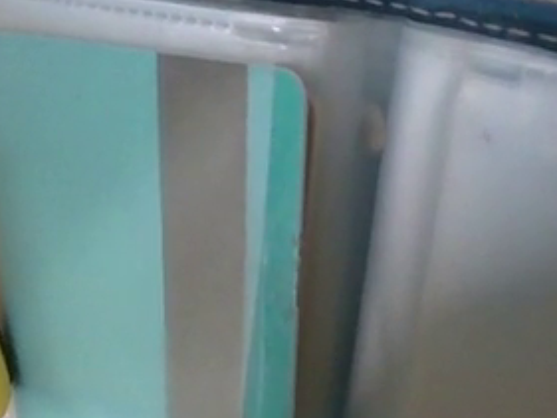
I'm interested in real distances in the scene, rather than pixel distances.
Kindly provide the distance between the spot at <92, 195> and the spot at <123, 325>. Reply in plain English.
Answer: Straight line: 18 mm.
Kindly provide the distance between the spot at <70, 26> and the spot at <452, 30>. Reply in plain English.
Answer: Straight line: 48 mm.
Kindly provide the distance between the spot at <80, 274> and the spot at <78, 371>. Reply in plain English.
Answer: Straight line: 17 mm.
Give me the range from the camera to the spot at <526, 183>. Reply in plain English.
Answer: Roughly 70 mm.
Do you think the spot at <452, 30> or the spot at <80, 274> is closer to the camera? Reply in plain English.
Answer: Looks like the spot at <452, 30>.
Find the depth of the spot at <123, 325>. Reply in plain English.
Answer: 103 mm from the camera.
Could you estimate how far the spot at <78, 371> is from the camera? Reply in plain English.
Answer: 113 mm.
